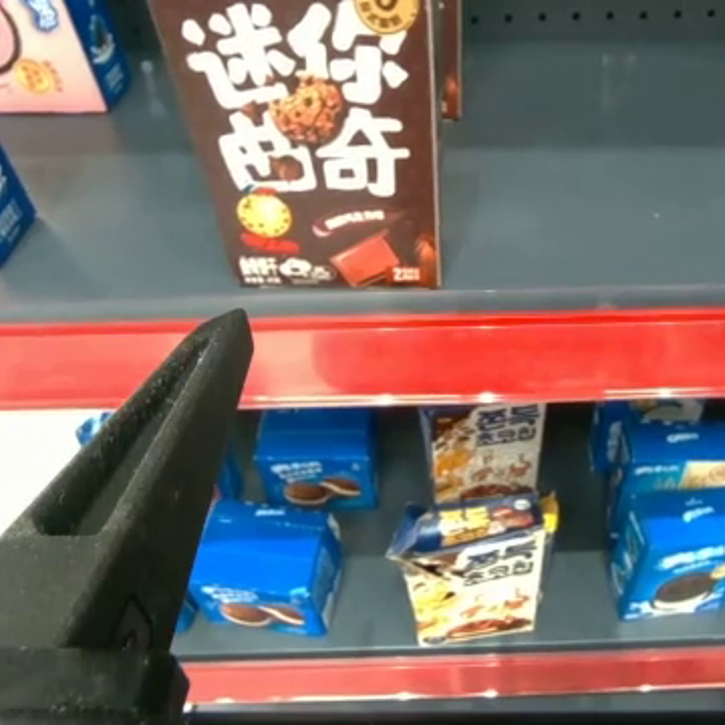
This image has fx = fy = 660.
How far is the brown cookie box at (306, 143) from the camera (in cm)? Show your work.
Actual span ≈ 9.8 cm
Endpoints: (194, 143), (436, 143)
Span in pixels = 436 - 194 = 242 px
Distance = focal length × actual span / span in pixels = 660 × 9.8 / 242 = 26.7 cm
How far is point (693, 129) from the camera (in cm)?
36.9
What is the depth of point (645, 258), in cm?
29.7
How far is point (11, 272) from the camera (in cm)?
30.2
